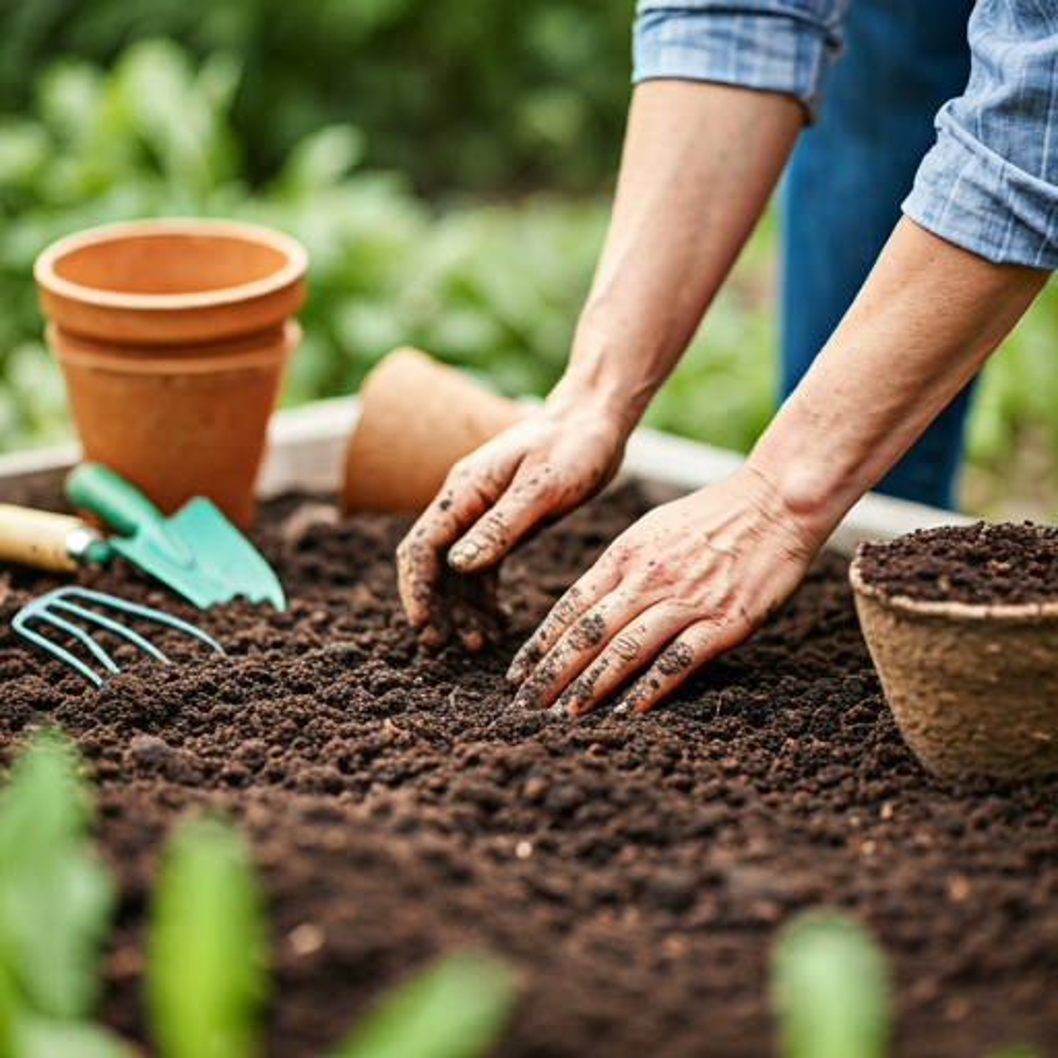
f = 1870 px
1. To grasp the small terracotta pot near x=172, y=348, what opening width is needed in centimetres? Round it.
~12 cm
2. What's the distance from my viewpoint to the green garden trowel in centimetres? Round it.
~94 cm
